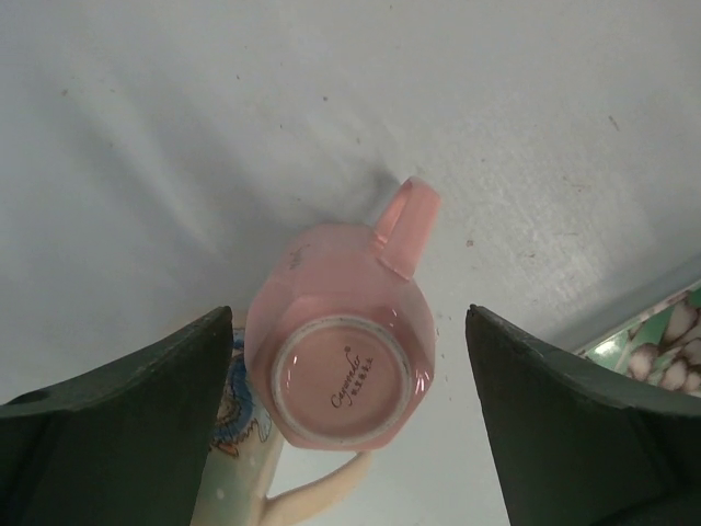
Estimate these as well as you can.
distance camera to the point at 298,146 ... 9 inches
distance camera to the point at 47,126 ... 9 inches
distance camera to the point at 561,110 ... 9 inches
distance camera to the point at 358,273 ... 6 inches
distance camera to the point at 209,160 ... 9 inches
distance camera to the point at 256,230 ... 10 inches
